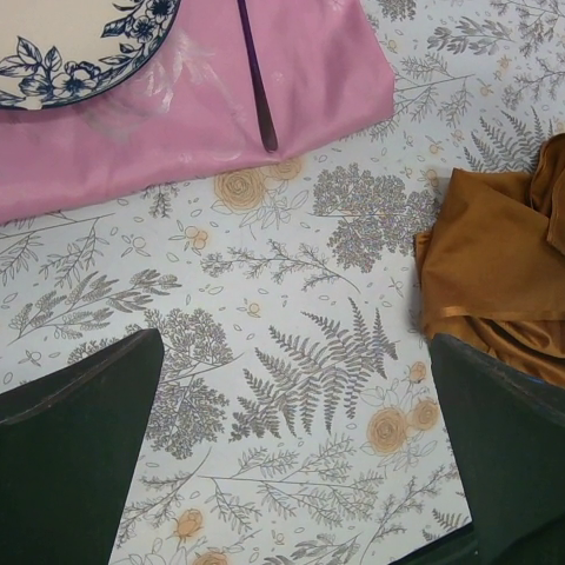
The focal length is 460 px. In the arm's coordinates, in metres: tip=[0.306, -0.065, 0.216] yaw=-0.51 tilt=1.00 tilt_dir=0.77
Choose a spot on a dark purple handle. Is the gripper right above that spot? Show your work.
Dark purple handle: pixel (267, 132)
Going straight down, the gripper lands at: (185, 326)
Offset right in the picture ≈ 0.056 m
Offset up in the picture ≈ 0.147 m
Picture right, in the arm's axes = (cos(yaw), sin(yaw)) = (cos(-0.51), sin(-0.51)) = (0.873, -0.488)
Picture up, in the arm's axes = (-sin(yaw), cos(yaw)) = (0.488, 0.873)
Move = offset right × picture right + offset up × picture up = 0.056 × (0.873, -0.488) + 0.147 × (0.488, 0.873) = (0.121, 0.101) m
New position = tip + move = (0.306, -0.065) + (0.121, 0.101) = (0.427, 0.036) m
Length of the move = √(0.121² + 0.101²) = 0.158 m
Lined up (within 0.02 m)? 0.158 ≥ 0.02, so no
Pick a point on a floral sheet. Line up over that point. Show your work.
Floral sheet: pixel (297, 447)
Going straight down, the gripper lands at: (185, 326)
Offset right in the picture ≈ 0.088 m
Offset up in the picture ≈ -0.094 m
Picture right, in the arm's axes = (cos(yaw), sin(yaw)) = (cos(-0.51), sin(-0.51)) = (0.873, -0.488)
Picture up, in the arm's axes = (-sin(yaw), cos(yaw)) = (0.488, 0.873)
Move = offset right × picture right + offset up × picture up = 0.088 × (0.873, -0.488) + (-0.094) × (0.488, 0.873) = (0.031, -0.125) m
New position = tip + move = (0.306, -0.065) + (0.031, -0.125) = (0.337, -0.190) m
Length of the move = √(0.031² + (-0.125)²) = 0.129 m
Lined up to begin with (within 0.02 m)? 0.129 ≥ 0.02, so no
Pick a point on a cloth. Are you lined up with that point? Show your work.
Cloth: pixel (516, 283)
Going straight down, the gripper lands at: (185, 326)
Offset right in the picture ≈ 0.277 m
Offset up in the picture ≈ 0.038 m
Picture right, in the arm's axes = (cos(yaw), sin(yaw)) = (cos(-0.51), sin(-0.51)) = (0.873, -0.488)
Picture up, in the arm's axes = (-sin(yaw), cos(yaw)) = (0.488, 0.873)
Move = offset right × picture right + offset up × picture up = 0.277 × (0.873, -0.488) + 0.038 × (0.488, 0.873) = (0.260, -0.102) m
New position = tip + move = (0.306, -0.065) + (0.260, -0.102) = (0.566, -0.167) m
Length of the move = √(0.260² + (-0.102)²) = 0.279 m
Lined up (within 0.02 m)? 0.279 ≥ 0.02, so no
